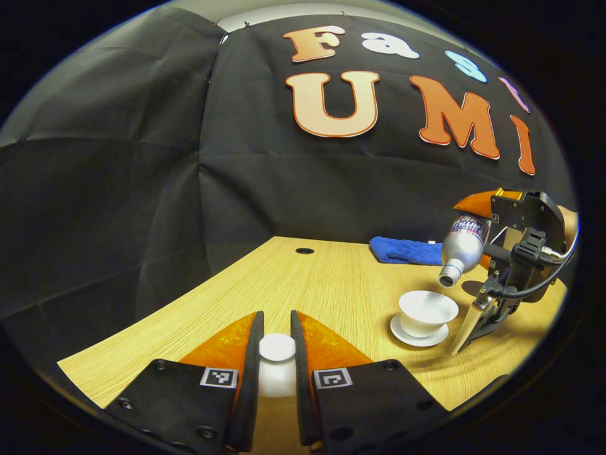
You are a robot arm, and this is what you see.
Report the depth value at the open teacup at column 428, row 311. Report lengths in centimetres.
I'd estimate 19.5cm.

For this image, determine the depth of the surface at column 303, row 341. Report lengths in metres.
Close to 0.097m.

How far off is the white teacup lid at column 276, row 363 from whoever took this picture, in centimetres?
It's about 8.1cm away.

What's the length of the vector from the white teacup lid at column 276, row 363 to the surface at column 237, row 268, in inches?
~15.9in

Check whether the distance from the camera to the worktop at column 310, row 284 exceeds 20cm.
Yes

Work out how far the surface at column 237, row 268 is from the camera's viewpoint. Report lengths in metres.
About 0.457m.

